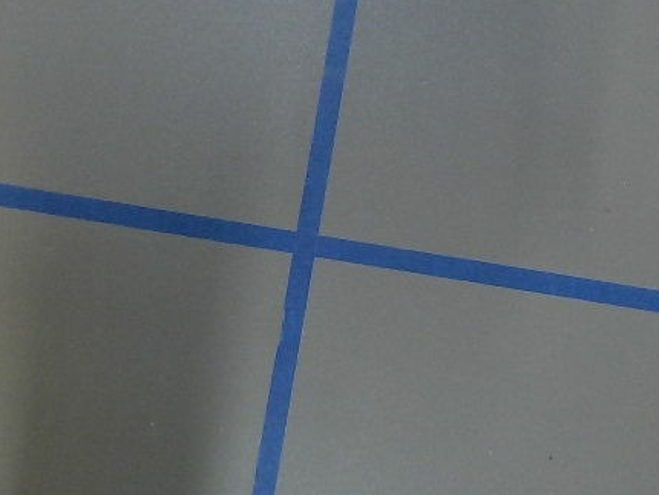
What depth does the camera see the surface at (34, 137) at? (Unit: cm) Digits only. 31.9
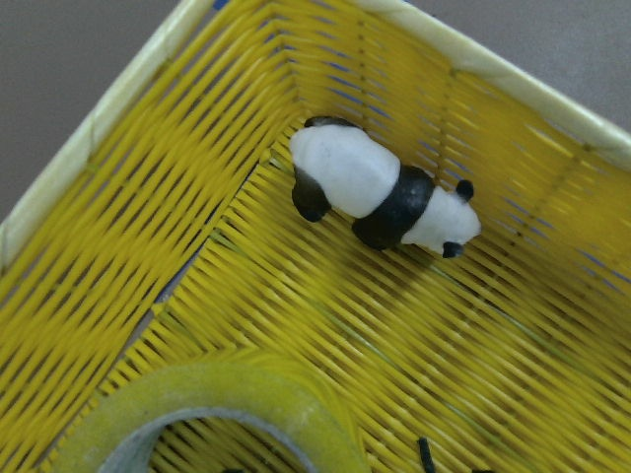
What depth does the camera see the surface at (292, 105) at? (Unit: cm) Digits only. 20.6
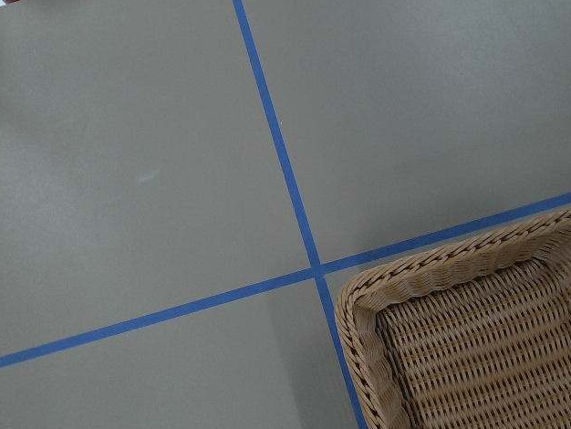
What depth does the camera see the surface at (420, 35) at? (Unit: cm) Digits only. 46.5
